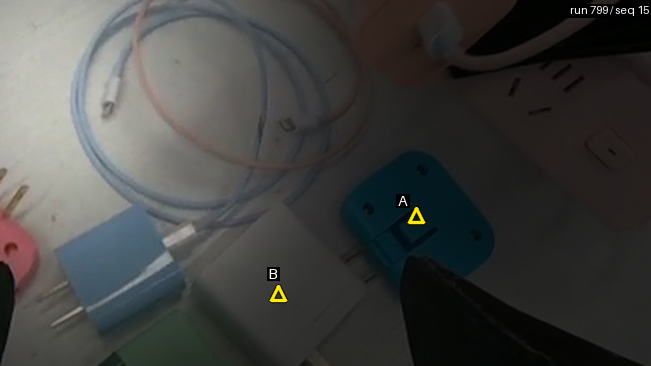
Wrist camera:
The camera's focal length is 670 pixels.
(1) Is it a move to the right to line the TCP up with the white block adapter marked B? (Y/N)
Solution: Y
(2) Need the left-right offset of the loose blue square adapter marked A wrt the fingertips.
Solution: right 90 millimetres
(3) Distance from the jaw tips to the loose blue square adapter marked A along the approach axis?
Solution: about 111 millimetres
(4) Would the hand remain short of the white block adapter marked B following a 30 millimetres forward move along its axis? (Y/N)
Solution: Y
